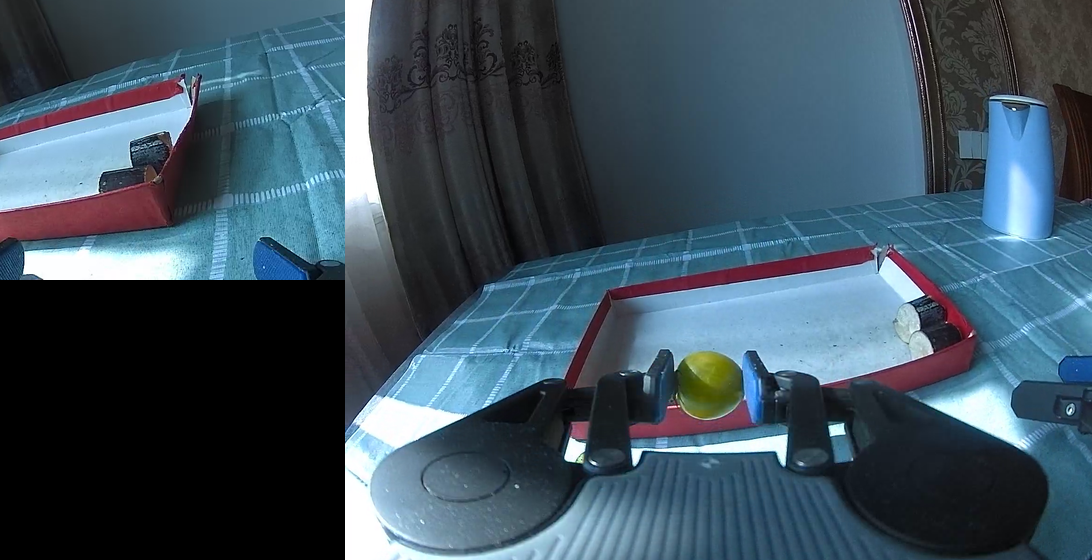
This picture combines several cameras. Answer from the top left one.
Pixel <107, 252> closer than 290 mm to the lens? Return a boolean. true
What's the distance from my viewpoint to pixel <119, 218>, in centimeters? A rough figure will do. around 23 cm
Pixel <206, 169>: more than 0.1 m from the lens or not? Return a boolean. true
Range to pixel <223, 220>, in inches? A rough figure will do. around 9 in
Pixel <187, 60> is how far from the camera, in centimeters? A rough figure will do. around 59 cm
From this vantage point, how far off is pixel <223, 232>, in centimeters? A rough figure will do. around 21 cm
